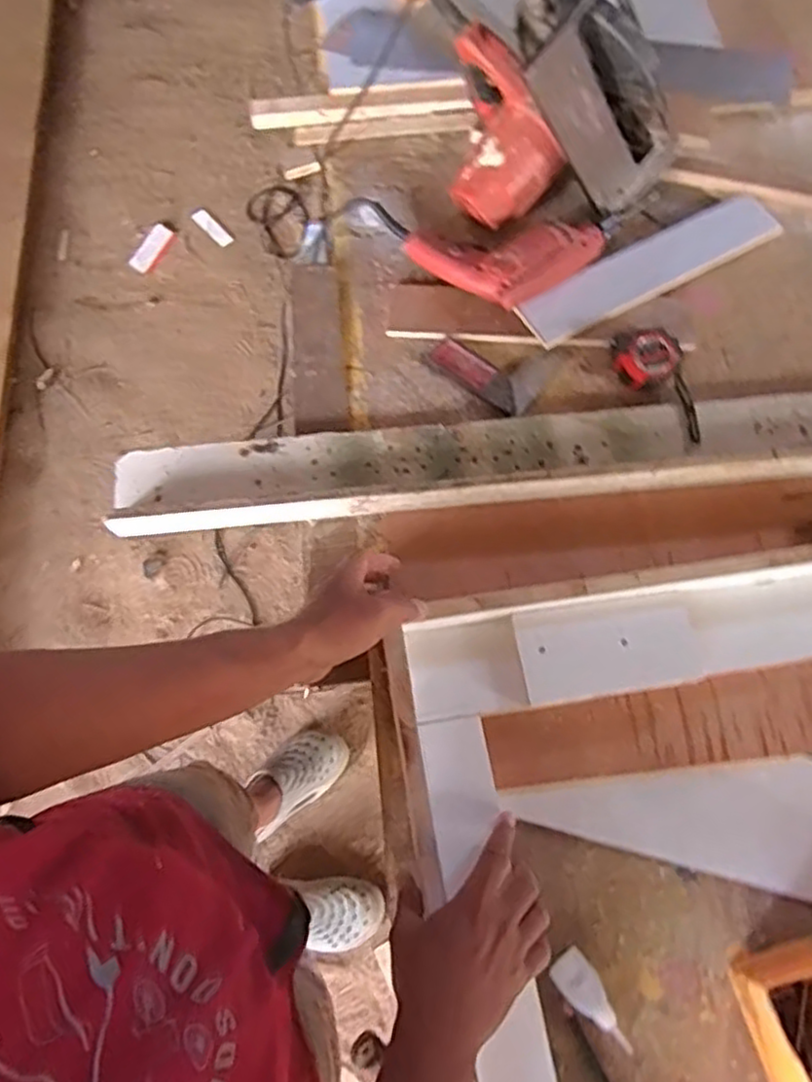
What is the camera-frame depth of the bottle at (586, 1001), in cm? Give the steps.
Edge pixels: (559, 955), (632, 1054)
Real span across the view: about 10.4 cm
Span in pixels = sqrt((632 - 559)^2 + (1054 - 955)^2) = 123 px
Focal length: about 710 px
Depth = focal length * real span / span in pixels = 710 * 10.4 / 123 = 60.0 cm
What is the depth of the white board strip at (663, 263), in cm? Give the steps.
Edge pixels: (525, 327), (767, 209)
Real span across the view: about 32.9 cm
Span in pixels = sqrt((767 - 525)^2 + (327 - 209)^2) = 269 px
Depth = focal length * real span / span in pixels = 710 * 32.9 / 269 = 86.8 cm
